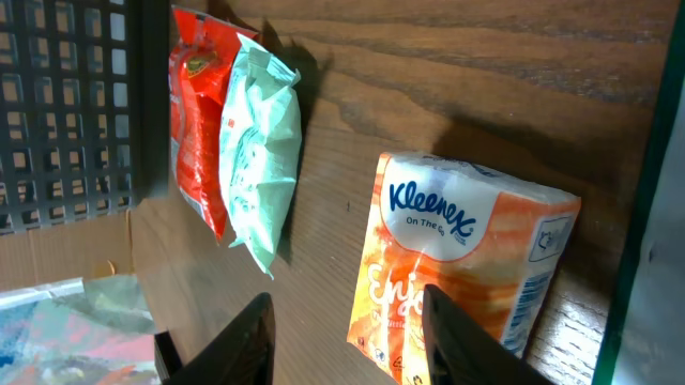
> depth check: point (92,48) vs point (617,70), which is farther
Point (92,48)
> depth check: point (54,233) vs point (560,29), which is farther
Point (54,233)
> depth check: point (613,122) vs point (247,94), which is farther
Point (247,94)
